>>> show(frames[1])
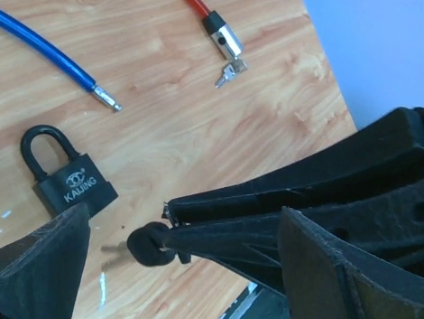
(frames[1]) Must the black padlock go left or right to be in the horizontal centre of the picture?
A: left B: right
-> B
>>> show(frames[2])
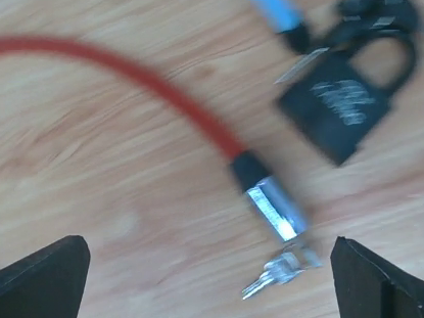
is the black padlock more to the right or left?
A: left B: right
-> B
